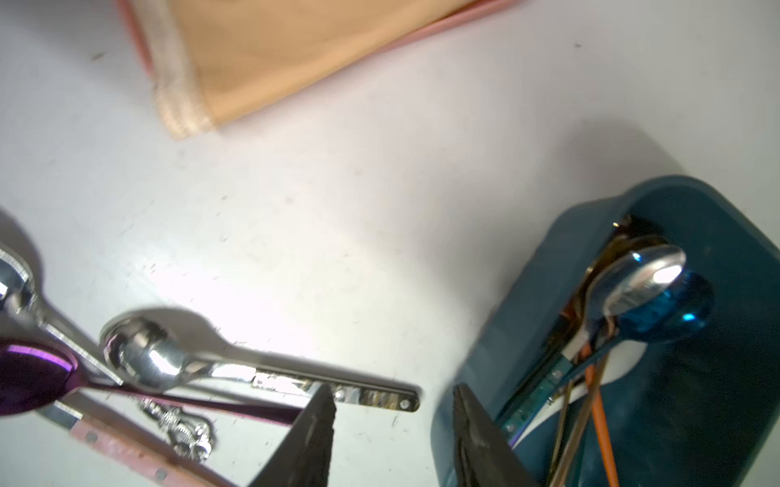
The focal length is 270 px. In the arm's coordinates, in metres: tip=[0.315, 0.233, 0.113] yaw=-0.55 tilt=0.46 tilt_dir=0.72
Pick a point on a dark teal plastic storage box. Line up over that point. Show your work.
Dark teal plastic storage box: at (692, 408)
Going straight down, the gripper lands at: (367, 314)
Offset right in the picture ≈ 0.225 m
Offset up in the picture ≈ -0.059 m
Picture right, in the arm's axes = (cos(yaw), sin(yaw)) = (cos(-0.55), sin(-0.55)) = (0.853, -0.523)
Picture up, in the arm's axes = (-sin(yaw), cos(yaw)) = (0.523, 0.853)
Move = offset right × picture right + offset up × picture up = 0.225 × (0.853, -0.523) + (-0.059) × (0.523, 0.853) = (0.161, -0.168) m
Target = tip + move = (0.315, 0.233) + (0.161, -0.168) = (0.476, 0.065) m
Distance to move = √(0.161² + (-0.168)²) = 0.233 m
Already lined up (within 0.02 m)? 0.233 ≥ 0.02, so no
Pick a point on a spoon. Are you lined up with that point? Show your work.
Spoon: at (142, 350)
Going straight down, the gripper lands at: (367, 314)
Offset right in the picture ≈ -0.144 m
Offset up in the picture ≈ -0.018 m
Picture right, in the arm's axes = (cos(yaw), sin(yaw)) = (cos(-0.55), sin(-0.55)) = (0.853, -0.523)
Picture up, in the arm's axes = (-sin(yaw), cos(yaw)) = (0.523, 0.853)
Move = offset right × picture right + offset up × picture up = -0.144 × (0.853, -0.523) + (-0.018) × (0.523, 0.853) = (-0.132, 0.060) m
Target = tip + move = (0.315, 0.233) + (-0.132, 0.060) = (0.183, 0.293) m
Distance to move = √((-0.132)² + 0.060²) = 0.145 m
Lined up (within 0.02 m)? 0.145 ≥ 0.02, so no
